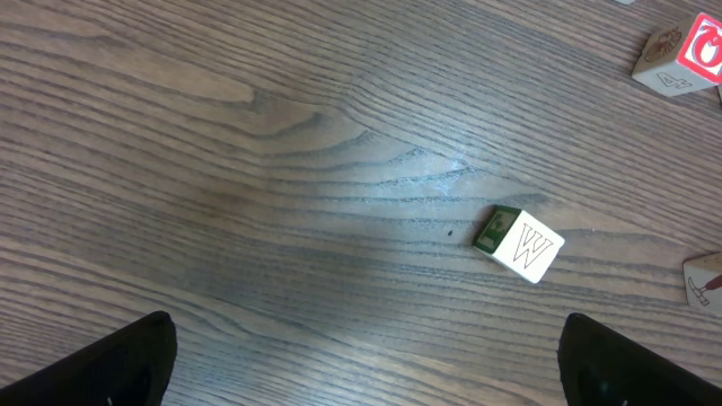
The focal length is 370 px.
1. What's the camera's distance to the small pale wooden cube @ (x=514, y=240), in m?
0.195 m.
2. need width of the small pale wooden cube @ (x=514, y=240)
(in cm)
3.8 cm.
